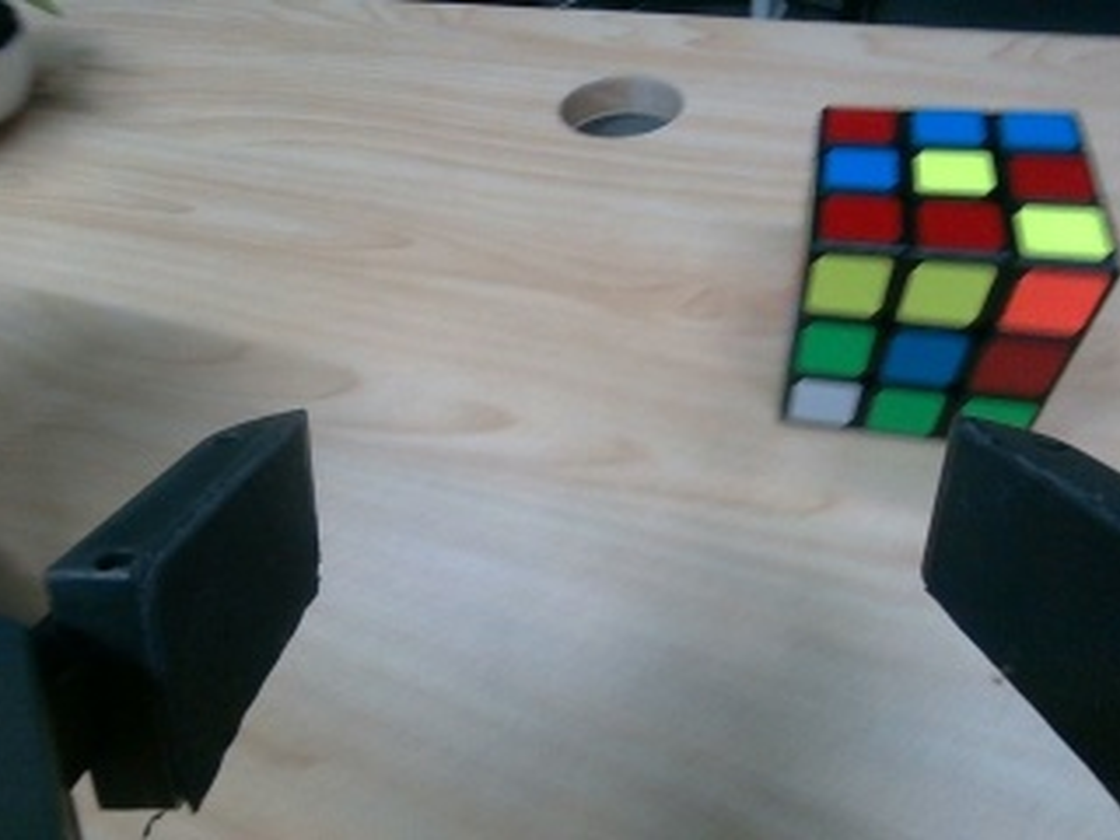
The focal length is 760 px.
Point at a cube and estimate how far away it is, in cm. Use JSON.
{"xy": [964, 257], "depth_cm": 14.9}
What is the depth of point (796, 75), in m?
0.30
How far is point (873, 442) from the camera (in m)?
0.19
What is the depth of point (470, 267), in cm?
24.9
